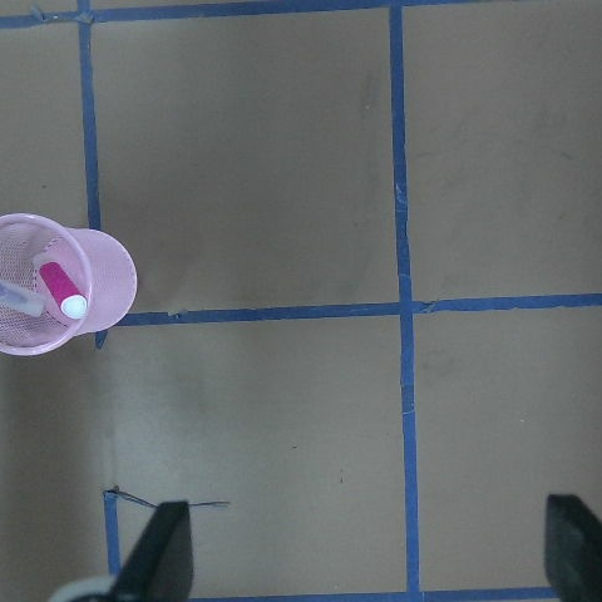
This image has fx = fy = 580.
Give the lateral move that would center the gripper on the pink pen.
It comes to 0.163 m left.
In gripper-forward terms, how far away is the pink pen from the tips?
Looks like 0.198 m.
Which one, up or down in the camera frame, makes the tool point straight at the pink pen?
Shift up, then it points at the pink pen.
